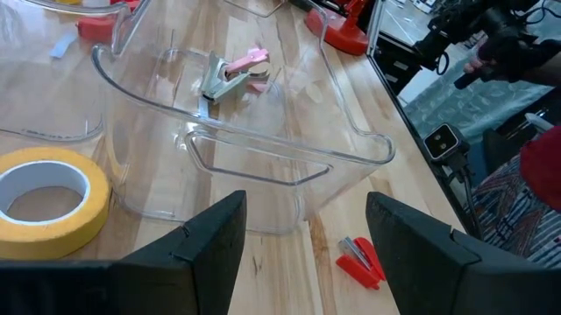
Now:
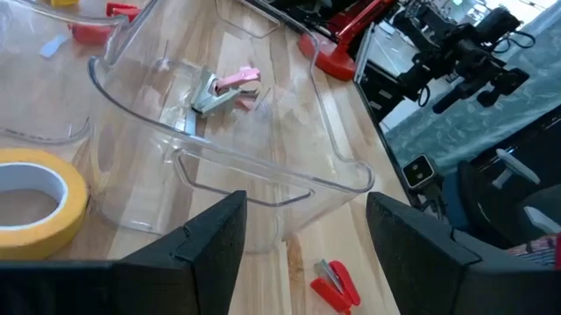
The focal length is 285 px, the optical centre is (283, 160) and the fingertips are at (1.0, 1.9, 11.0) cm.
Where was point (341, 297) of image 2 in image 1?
[368, 273]
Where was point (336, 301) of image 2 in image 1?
[363, 277]
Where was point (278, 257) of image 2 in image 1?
[301, 237]
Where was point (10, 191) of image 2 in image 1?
[37, 189]
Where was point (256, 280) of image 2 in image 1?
[281, 260]
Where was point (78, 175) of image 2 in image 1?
[99, 169]
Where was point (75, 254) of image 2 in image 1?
[104, 244]
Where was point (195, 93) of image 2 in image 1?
[205, 79]
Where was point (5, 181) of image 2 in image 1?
[32, 179]
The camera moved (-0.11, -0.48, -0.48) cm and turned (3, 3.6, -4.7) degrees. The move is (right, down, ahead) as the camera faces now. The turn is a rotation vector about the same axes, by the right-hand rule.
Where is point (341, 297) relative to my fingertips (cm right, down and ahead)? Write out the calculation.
Match in image 1: (368, 273)
Lens distortion: small
With the camera's turn undone = (368, 273) rotated by (-3, -3.6, 4.7) degrees = (340, 295)
Disparity in y = 295 - 297 = -2 px, too small to triangulate
Estimated depth ~ 24.1 cm
Right of the camera = (x - centre x) * depth / focal length = (341 - 283) * 24.1 / 285 = 4.9 cm
Down from the camera = (y - centre y) * depth / focal length = (297 - 160) * 24.1 / 285 = 11.6 cm
Offset = (right, down, depth) - fingertips = (4.9, 11.6, 24.1) - (1.0, 1.9, 11.0) = (3.9, 9.7, 13.1) cm
Is that point where the fingertips would close? no
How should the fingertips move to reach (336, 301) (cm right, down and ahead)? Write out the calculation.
Match in image 1: (363, 277)
Lens distortion: small
With the camera's turn undone = (363, 277) rotated by (-3, -3.6, 4.7) degrees = (335, 299)
Disparity in y = 299 - 301 = -2 px, too small to triangulate
Estimated depth ~ 24.2 cm
Right of the camera ~ 4.6 cm
Down from the camera ~ 12.1 cm
Offset = (right, down, depth) - fingertips = (4.6, 12.1, 24.2) - (1.0, 1.9, 11.0) = (3.6, 10.2, 13.2) cm
Is that point where the fingertips would close? no
